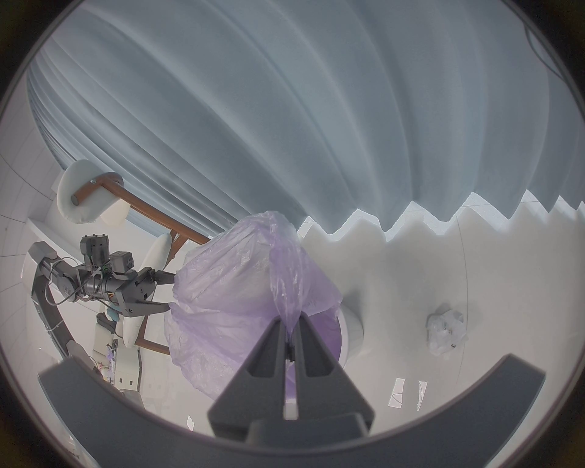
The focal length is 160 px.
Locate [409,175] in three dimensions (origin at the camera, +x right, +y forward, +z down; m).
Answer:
(0.299, 0.330, -0.148)

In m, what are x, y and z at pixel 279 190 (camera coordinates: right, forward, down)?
(-0.039, 0.504, -0.143)

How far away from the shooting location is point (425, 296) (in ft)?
0.98

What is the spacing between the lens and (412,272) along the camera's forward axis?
13.71 inches

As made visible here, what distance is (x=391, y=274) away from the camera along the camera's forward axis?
386mm

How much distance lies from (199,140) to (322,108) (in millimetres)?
312

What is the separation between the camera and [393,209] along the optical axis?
1.298 feet

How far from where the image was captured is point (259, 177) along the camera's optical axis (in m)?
0.46

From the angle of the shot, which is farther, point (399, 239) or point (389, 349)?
point (399, 239)

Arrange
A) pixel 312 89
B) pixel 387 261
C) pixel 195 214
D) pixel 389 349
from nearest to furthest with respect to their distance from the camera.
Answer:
pixel 312 89, pixel 389 349, pixel 387 261, pixel 195 214

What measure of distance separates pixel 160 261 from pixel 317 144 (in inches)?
20.58

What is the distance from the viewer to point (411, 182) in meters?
0.34

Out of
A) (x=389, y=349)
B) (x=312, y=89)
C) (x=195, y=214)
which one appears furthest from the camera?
(x=195, y=214)

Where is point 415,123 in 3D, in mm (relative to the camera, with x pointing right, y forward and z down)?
(231, 207, -205)

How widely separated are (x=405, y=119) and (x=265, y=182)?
0.40m

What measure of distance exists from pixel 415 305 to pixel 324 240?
36.9 cm

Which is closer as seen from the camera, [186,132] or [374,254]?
[186,132]

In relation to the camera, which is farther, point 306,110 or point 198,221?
point 198,221

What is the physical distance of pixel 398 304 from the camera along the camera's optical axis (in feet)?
1.10

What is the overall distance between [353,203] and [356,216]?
0.06 metres

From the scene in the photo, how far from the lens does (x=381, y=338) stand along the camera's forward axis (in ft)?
1.05

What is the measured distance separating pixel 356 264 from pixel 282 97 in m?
0.48

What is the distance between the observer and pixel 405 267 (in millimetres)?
367
